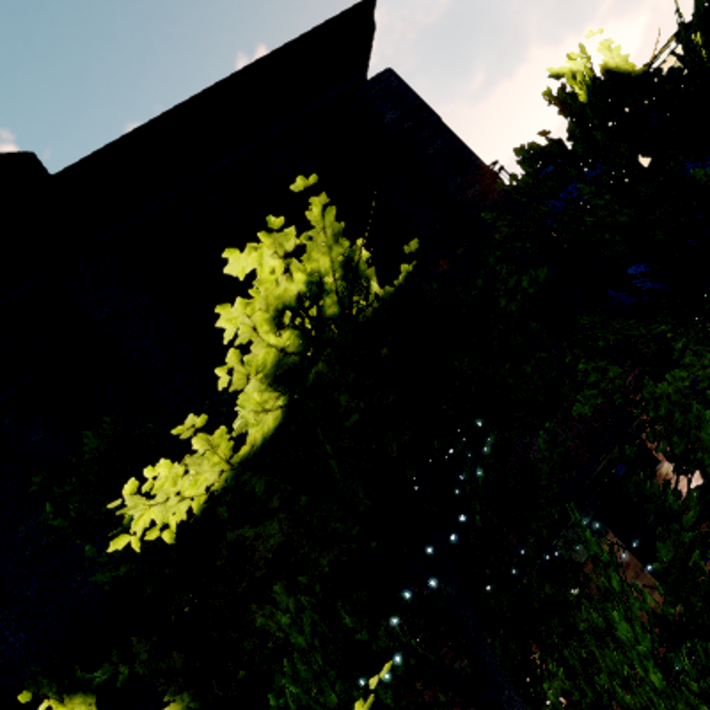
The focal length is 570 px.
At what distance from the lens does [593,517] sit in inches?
310

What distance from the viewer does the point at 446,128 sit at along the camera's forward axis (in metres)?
8.77

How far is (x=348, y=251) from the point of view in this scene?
3.84 meters

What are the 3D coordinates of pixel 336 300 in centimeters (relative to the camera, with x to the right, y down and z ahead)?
(-11, -39, 387)

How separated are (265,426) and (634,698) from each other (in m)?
3.04

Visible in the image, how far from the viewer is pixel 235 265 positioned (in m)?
3.33

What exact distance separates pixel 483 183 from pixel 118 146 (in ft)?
17.2

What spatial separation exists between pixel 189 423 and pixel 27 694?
6.40ft

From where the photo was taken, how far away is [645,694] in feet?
9.87

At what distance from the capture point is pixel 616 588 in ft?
12.1

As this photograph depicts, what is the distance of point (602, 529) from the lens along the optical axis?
309 inches

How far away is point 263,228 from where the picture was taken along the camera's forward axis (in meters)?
8.22

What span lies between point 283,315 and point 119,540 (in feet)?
4.88

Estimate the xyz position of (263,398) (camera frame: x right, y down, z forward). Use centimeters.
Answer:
(-55, 24, 367)

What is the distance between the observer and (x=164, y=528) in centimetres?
380

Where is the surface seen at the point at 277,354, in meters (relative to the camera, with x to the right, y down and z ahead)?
(-0.46, -0.03, 3.66)
